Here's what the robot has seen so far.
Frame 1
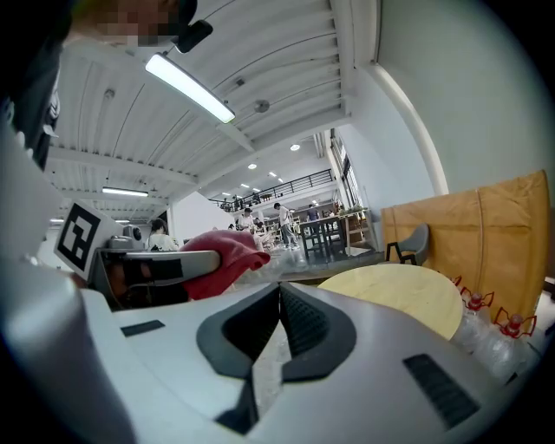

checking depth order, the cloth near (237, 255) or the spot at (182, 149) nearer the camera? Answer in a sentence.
The cloth near (237, 255) and the spot at (182, 149) differ in depth, and the closer of them is the cloth near (237, 255).
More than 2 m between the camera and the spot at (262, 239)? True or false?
True.
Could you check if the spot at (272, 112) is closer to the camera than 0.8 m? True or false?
False.
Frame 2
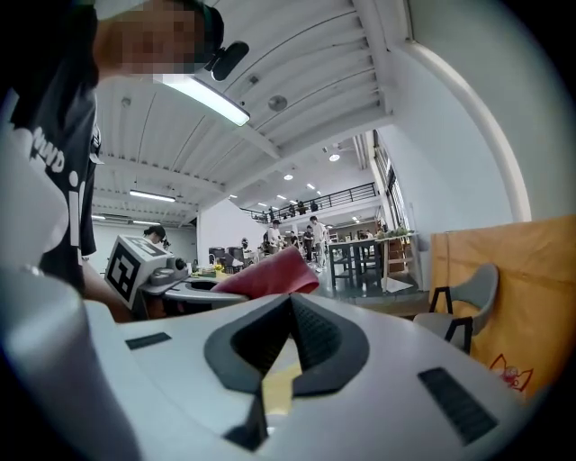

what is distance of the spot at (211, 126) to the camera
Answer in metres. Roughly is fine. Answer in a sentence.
Measured from the camera, the spot at (211, 126) is 1.6 m away.
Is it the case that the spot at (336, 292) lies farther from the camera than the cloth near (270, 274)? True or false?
True.
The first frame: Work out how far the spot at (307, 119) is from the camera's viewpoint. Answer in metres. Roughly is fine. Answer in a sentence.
From the lens, the spot at (307, 119) is about 2.1 m away.
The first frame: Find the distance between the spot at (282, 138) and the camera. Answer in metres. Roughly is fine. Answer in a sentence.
The camera is separated from the spot at (282, 138) by 2.2 m.
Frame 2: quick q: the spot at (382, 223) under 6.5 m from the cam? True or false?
True.
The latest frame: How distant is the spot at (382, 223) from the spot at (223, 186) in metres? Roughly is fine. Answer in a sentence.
The spot at (223, 186) and the spot at (382, 223) are 5.2 m apart.
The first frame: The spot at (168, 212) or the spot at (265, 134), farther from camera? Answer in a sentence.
Measured from the camera, the farther of the spot at (168, 212) and the spot at (265, 134) is the spot at (168, 212).
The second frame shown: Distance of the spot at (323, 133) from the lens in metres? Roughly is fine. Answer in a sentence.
The range from the camera to the spot at (323, 133) is 1.9 m.
